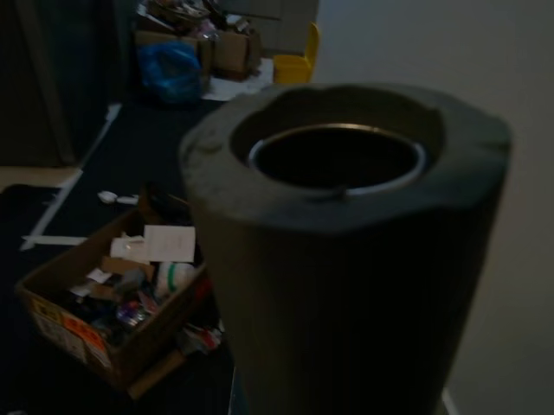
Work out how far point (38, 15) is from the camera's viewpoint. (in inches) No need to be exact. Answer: 43 in
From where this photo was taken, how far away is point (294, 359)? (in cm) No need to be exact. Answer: 7 cm
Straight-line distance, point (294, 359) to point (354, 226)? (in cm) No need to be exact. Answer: 3 cm
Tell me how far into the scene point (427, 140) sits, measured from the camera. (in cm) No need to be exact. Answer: 8 cm
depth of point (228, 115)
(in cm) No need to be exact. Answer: 9 cm
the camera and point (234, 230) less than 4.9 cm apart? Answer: no
